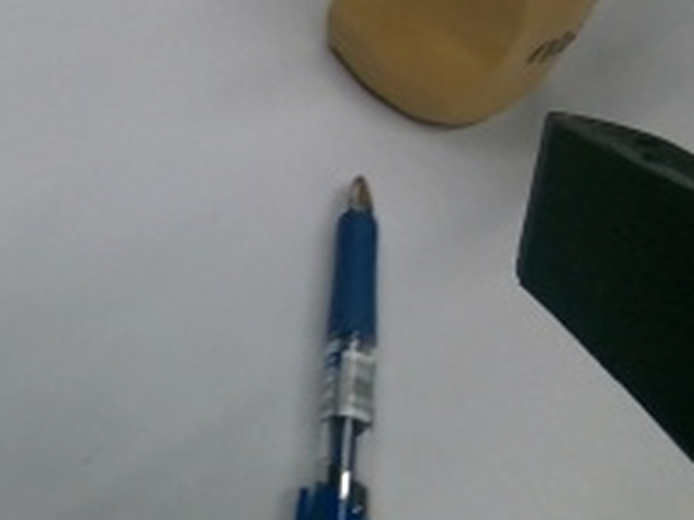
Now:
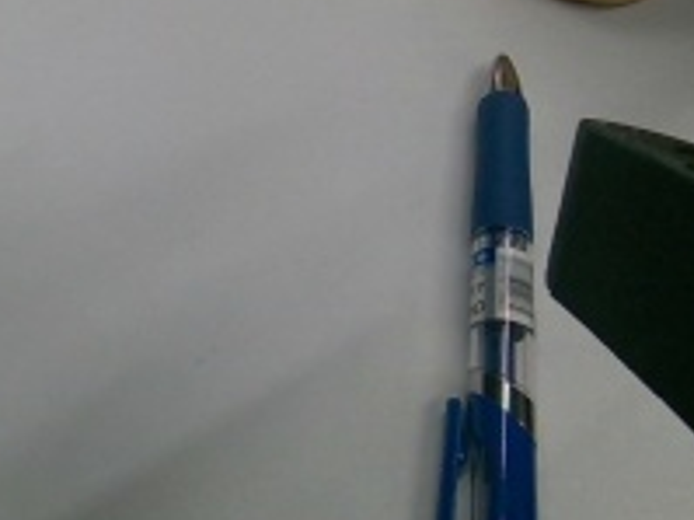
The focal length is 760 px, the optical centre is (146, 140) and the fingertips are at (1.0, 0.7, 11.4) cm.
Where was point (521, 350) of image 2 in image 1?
[361, 442]
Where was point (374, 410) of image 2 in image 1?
[236, 499]
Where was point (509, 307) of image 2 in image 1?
[352, 405]
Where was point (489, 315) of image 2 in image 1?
[335, 413]
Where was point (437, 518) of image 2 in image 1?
out of view
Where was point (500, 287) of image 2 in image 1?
[344, 387]
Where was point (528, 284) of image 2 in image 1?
[368, 383]
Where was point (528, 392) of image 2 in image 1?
[365, 480]
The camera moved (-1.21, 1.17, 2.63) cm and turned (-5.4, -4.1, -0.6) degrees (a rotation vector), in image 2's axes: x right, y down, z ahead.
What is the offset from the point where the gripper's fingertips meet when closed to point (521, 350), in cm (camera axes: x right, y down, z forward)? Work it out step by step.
Match in image 1: (361, 442)
Lens distortion: small
Without the rotation = (361, 442) rotated by (5.4, 4.1, 0.6) degrees = (410, 370)
Disparity in x = 410 − 521 = -111 px
Pixels from centre = 410 − 146 = 264 px
Depth = (focal length × move right − pixels from centre × move ahead) / disparity = (760 × (-1.21) − 264 × 2.63) / (-111) = (-919.6 − 694.32) / (-111) = -1613.92 / (-111) = 14.5 cm
Right of the camera = (x − centre x) × depth / focal length = (521 − 146) × 14.5 / 760 = 7.2 cm
Down from the camera = (y − centre y) × depth / focal length = (350 − 140) × 14.5 / 760 = 4.0 cm
Offset = (right, down, depth) − fingertips = (7.2, 4.0, 14.5) − (1.0, 0.7, 11.4) = (6.2, 3.3, 3.1) cm
Would the fingertips close on that exact spot? no
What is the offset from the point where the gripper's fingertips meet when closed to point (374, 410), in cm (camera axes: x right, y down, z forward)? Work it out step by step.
Match in image 1: (236, 499)
Lens distortion: small
Without the rotation = (236, 499) rotated by (5.4, 4.1, 0.6) degrees = (284, 419)
Disparity in x = 284 − 374 = -90 px
Pixels from centre = 284 − 146 = 138 px
Depth = (focal length × move right − pixels from centre × move ahead) / disparity = (760 × (-1.21) − 138 × 2.63) / (-90) = (-919.6 − 362.94) / (-90) = -1282.54 / (-90) = 14.3 cm
Right of the camera = (x − centre x) × depth / focal length = (374 − 146) × 14.3 / 760 = 4.3 cm
Down from the camera = (y − centre y) × depth / focal length = (410 − 140) × 14.3 / 760 = 5.1 cm
Offset = (right, down, depth) − fingertips = (4.3, 5.1, 14.3) − (1.0, 0.7, 11.4) = (3.3, 4.4, 2.9) cm
Would the fingertips close on that exact spot? no
